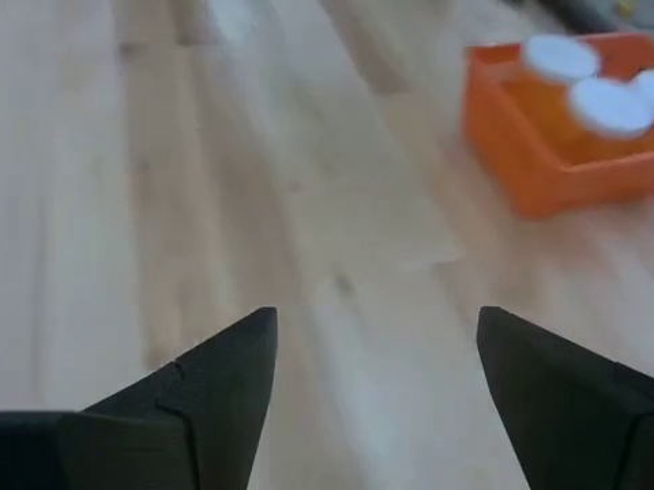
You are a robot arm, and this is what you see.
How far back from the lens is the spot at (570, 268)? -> 0.254 m
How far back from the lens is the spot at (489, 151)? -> 0.283 m
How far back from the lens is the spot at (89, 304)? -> 0.217 m
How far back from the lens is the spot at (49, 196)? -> 0.253 m
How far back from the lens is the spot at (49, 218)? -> 0.244 m
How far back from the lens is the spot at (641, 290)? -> 0.249 m
